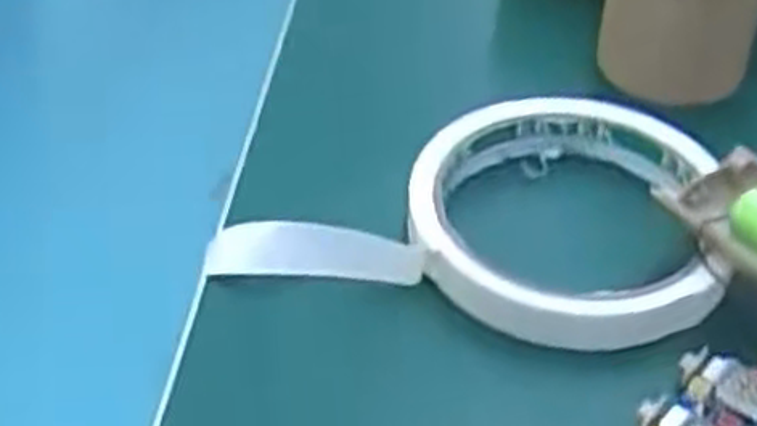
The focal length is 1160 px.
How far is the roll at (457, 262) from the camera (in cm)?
34.6
